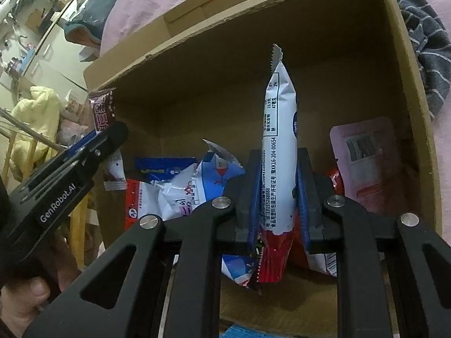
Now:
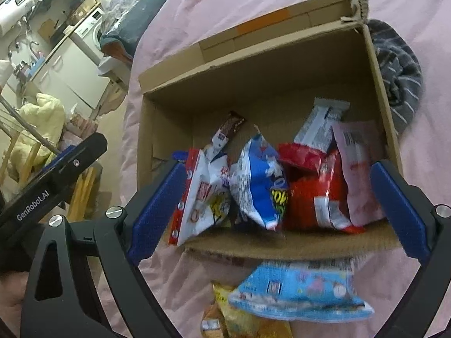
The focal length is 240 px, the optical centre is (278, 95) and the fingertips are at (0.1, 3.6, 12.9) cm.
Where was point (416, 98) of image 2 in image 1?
[447, 82]
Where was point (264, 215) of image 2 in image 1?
[233, 264]
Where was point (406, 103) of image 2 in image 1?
[435, 91]
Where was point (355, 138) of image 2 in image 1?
[364, 147]
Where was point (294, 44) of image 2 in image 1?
[272, 4]
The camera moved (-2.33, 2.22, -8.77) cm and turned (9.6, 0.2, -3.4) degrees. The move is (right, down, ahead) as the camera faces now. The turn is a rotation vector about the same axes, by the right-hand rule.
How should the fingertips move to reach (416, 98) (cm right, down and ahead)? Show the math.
Same point in image 1: (447, 82)
Lens distortion: large, but it has little effect on this depth
With the camera's turn undone = (447, 82) rotated by (-9.6, -0.2, 3.4) degrees = (446, 132)
Shift in y = 132 - 98 = 34 px
Pixels from centre = 132 - 95 = 37 px
Depth = (focal length * move down - pixels from centre * move ahead) / shift = (240 * 2.22 - 37 * (-8.77)) / 34 = (532.8 - (-324.49)) / 34 = 857.29 / 34 = 25.2 cm
Right of the camera ≈ 16.5 cm
Down from the camera ≈ 0.4 cm
From the fingertips = (right, down, depth) - fingertips = (16.5, 0.4, 25.2) - (0.1, 3.6, 12.9) = (16.4, -3.2, 12.3) cm
Between the fingers? no
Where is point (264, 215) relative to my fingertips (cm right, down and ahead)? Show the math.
Same point in image 1: (233, 264)
Lens distortion: too large to triangulate
Depth by eye ≈ 18.8 cm
Right of the camera ≈ -1.2 cm
Down from the camera ≈ 10.2 cm
From the fingertips = (right, down, depth) - fingertips = (-1.2, 10.2, 18.8) - (0.1, 3.6, 12.9) = (-1.3, 6.6, 5.9) cm
Between the fingers? no
